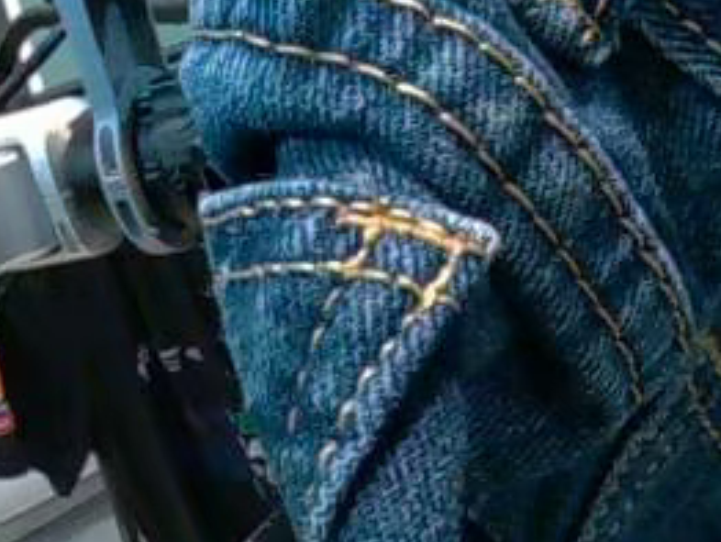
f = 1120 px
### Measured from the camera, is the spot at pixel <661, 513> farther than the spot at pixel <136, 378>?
no

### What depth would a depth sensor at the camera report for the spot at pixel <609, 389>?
I'd estimate 11.1 centimeters.

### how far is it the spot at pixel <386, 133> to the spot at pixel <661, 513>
Straight line: 5.8 centimeters.

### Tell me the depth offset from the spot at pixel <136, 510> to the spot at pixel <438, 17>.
That's about -73.9 centimeters.

